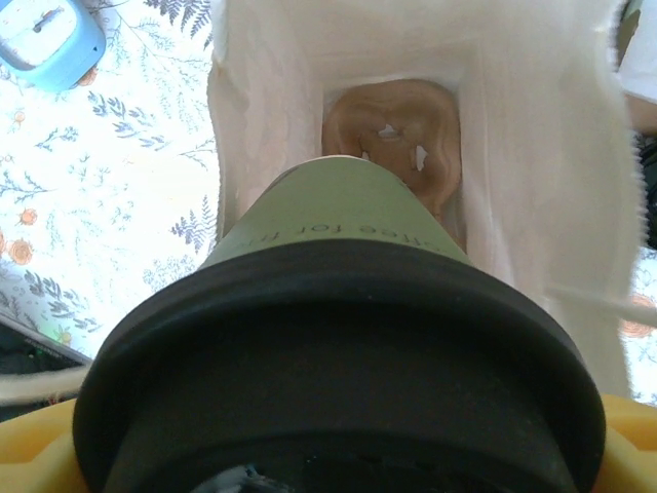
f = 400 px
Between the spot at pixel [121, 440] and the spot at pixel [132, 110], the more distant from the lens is the spot at pixel [132, 110].
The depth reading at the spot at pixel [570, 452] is 61 millimetres.
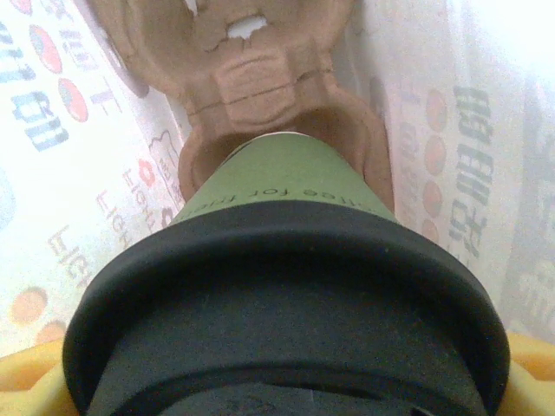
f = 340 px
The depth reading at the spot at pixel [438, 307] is 60 millimetres.
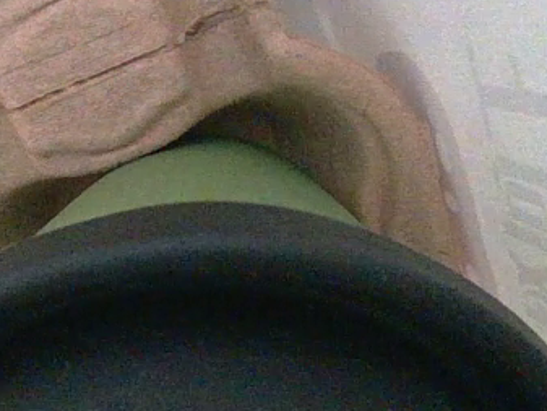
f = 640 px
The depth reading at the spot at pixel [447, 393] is 61 millimetres.
